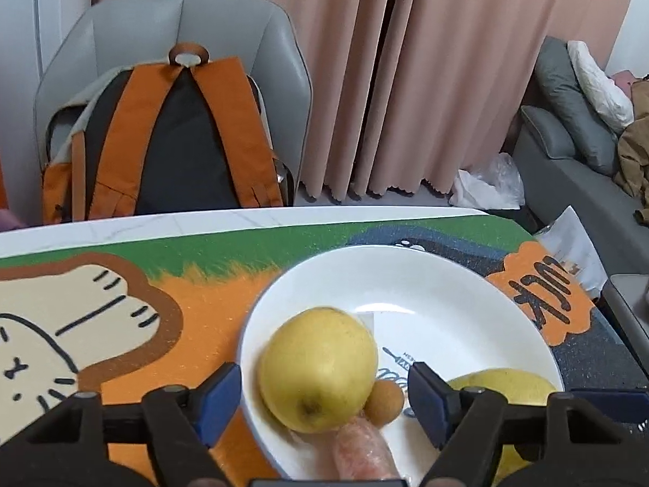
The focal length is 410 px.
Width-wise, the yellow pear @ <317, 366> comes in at 5.7 centimeters.
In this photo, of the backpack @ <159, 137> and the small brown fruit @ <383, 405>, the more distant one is the backpack.
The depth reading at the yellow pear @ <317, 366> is 18.9 centimeters.
